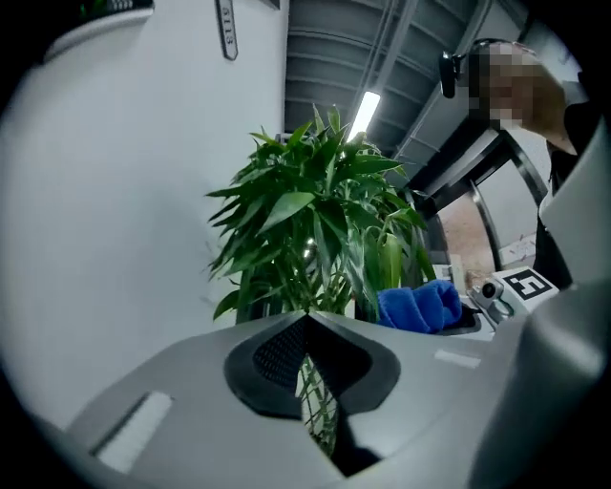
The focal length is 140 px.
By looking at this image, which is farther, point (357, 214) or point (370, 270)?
point (357, 214)

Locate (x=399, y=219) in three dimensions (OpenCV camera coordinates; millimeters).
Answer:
(229, -59, 309)

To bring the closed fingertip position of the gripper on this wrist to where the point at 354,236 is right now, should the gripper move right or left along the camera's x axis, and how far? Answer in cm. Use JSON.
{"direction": "right", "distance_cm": 8.1}

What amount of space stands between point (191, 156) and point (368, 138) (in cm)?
248.0

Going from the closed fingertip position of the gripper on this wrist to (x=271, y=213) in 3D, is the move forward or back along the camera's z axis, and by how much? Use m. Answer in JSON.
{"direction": "forward", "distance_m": 0.115}

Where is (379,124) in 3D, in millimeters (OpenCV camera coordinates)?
(1081, -1719, 1596)

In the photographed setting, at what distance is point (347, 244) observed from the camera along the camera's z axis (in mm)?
235

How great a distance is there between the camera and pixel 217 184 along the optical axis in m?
0.406

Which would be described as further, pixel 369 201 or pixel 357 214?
pixel 369 201

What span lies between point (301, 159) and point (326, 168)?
0.256 ft

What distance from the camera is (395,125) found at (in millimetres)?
1543

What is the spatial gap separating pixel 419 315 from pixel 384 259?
0.174 meters

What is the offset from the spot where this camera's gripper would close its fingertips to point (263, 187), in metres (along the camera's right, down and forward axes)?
(-0.108, -0.188, 0.217)

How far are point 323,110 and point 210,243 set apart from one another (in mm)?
2194

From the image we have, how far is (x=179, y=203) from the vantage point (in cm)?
25.9

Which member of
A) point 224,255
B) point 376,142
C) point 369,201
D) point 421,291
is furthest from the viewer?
point 376,142

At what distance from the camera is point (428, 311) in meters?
0.086

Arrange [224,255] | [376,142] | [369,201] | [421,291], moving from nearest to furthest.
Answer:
[421,291]
[224,255]
[369,201]
[376,142]

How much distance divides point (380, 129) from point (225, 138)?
2.305m

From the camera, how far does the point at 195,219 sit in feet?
1.056

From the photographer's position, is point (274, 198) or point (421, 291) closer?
point (421, 291)

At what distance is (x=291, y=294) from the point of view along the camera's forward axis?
361mm

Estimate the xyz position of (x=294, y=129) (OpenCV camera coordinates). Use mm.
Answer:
(-150, -1700, 1819)

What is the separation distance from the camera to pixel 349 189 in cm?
42.2

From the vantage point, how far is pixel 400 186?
2.295 meters

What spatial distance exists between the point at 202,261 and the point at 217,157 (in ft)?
1.067

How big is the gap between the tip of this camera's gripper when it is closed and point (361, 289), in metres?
0.137
